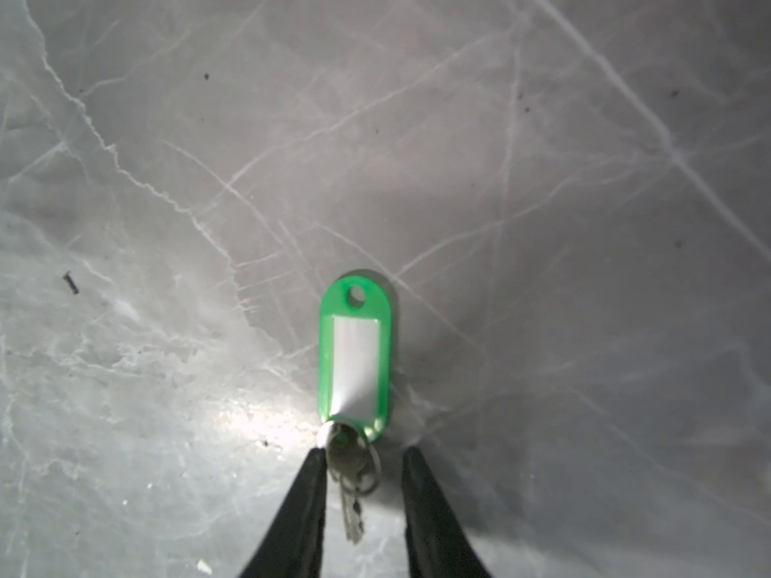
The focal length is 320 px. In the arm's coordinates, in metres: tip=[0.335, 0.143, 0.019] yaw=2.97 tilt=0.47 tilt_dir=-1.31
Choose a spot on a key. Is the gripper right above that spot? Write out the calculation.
Key: at (350, 516)
Where the gripper would land: (358, 461)
Offset right in the picture ≈ -0.003 m
Offset up in the picture ≈ -0.019 m
Picture right, in the arm's axes = (cos(yaw), sin(yaw)) = (cos(2.97), sin(2.97)) = (-0.985, 0.171)
Picture up, in the arm's axes = (-sin(yaw), cos(yaw)) = (-0.171, -0.985)
Move = offset right × picture right + offset up × picture up = -0.003 × (-0.985, 0.171) + (-0.019) × (-0.171, -0.985) = (0.006, 0.018) m
New position = tip + move = (0.335, 0.143) + (0.006, 0.018) = (0.341, 0.161) m
Length of the move = √(0.006² + 0.018²) = 0.019 m
Lined up (within 0.02 m)? 0.019 < 0.02, so yes
